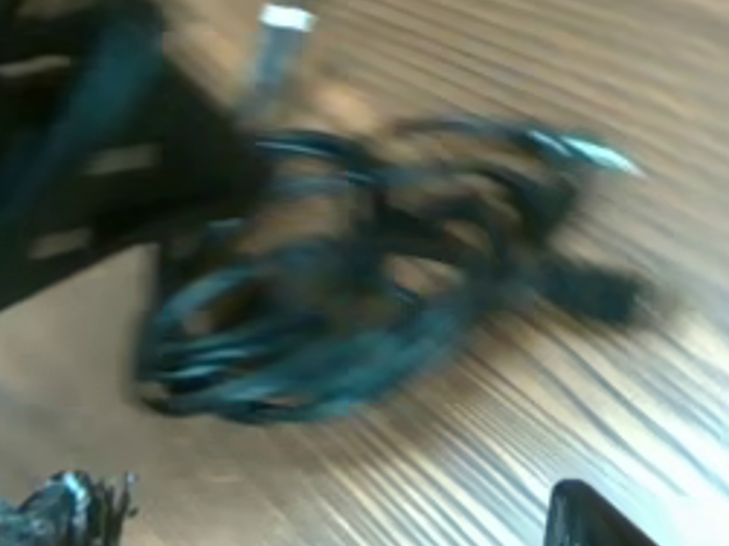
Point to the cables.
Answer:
[355,271]

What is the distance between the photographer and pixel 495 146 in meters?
0.333

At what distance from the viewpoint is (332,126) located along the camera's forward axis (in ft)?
1.181

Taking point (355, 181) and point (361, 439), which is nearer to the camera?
point (361, 439)

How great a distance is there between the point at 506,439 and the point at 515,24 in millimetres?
156

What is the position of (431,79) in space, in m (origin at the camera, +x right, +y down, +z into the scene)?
(0.025, -0.074, 0.354)

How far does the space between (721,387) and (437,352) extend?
3.34 inches

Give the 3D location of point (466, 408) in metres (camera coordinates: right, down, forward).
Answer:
(0.031, 0.041, 0.300)

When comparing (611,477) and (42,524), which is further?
(611,477)

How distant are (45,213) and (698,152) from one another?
0.219m

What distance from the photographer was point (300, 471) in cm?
31.1

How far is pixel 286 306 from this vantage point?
1.018 ft

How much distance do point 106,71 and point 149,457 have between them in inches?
7.90

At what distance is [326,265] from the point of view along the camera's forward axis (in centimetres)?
31.7

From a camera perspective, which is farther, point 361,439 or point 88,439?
point 88,439

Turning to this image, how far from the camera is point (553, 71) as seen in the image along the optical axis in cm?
33.7

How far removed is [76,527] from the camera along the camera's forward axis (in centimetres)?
8.2

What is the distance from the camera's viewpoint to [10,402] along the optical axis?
36.2cm
